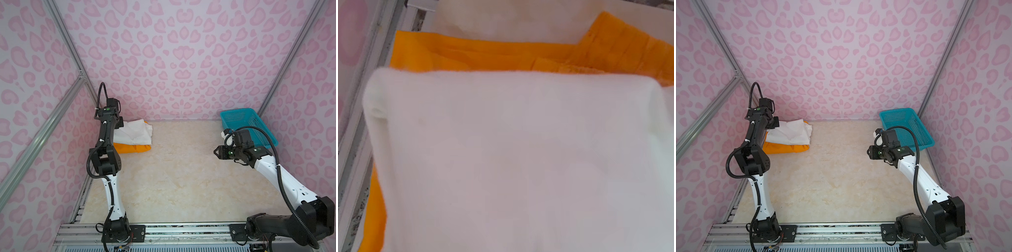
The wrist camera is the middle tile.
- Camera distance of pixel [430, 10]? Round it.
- The depth of pixel [430, 10] is 11 inches.
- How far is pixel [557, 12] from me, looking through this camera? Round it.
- From the viewpoint of this photo, pixel [557, 12] is 10 inches away.
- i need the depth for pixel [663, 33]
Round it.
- Pixel [663, 33] appears at a camera distance of 10 inches.
